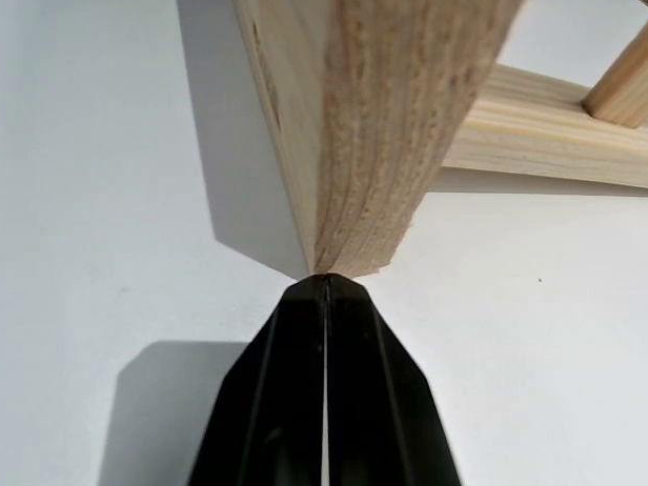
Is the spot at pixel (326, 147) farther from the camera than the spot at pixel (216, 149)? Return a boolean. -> false
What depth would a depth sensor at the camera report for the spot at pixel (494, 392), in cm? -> 9.1
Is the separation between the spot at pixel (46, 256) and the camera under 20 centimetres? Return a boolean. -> true
